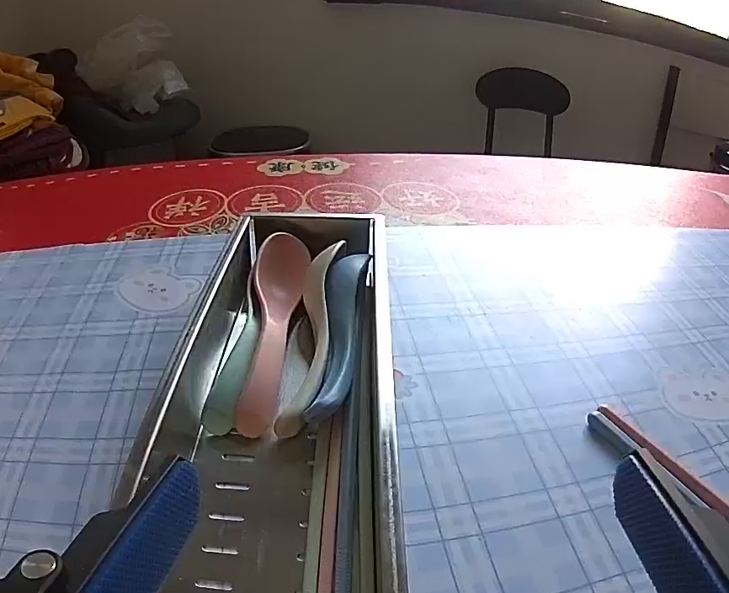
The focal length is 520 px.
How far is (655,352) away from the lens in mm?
287

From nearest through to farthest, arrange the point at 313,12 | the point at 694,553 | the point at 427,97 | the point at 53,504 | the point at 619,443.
the point at 694,553 < the point at 53,504 < the point at 619,443 < the point at 313,12 < the point at 427,97

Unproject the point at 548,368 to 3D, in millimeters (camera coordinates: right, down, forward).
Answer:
(103, 40, 276)

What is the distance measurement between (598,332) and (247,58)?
1114 mm

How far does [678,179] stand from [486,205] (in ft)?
1.135

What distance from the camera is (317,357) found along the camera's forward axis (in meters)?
0.253

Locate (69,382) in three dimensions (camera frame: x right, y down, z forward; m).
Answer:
(-0.164, 0.046, 0.252)

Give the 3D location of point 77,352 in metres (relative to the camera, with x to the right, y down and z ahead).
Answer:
(-0.172, 0.032, 0.275)

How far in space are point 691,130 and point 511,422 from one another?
1.628 m

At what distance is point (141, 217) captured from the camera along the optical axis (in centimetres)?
43.7

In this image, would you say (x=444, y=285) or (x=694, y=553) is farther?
(x=444, y=285)

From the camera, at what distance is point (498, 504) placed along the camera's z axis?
0.200m

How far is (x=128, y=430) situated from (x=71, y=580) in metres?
0.178

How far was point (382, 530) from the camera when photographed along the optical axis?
0.148 meters

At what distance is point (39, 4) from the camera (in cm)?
95.6

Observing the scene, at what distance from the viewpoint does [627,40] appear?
1.224 meters

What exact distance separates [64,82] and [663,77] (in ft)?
5.199

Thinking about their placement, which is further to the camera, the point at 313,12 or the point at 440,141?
the point at 440,141

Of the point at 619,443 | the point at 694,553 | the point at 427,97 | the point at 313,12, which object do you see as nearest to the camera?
the point at 694,553

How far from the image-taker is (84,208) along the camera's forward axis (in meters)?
0.455

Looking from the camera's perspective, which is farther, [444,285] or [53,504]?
[444,285]

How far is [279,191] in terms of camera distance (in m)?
0.489

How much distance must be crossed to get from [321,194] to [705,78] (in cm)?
151.4
